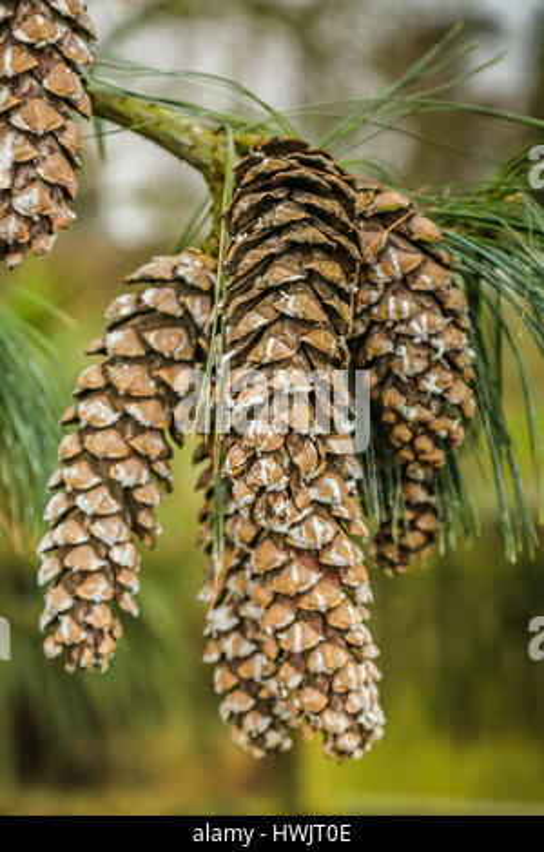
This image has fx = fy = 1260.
Straight-line distance, the surface at (133, 330) to the hanging pine cone at (289, 445): 3.1 inches.
From where the picture was taken, the hanging pine cone at (289, 445) is about 13.3 inches away.
In camera coordinates, the surface at (412, 394) has a depth of 15.2 inches.
Seen from the camera, of the surface at (135, 310) and the surface at (31, 194) the further one is the surface at (135, 310).
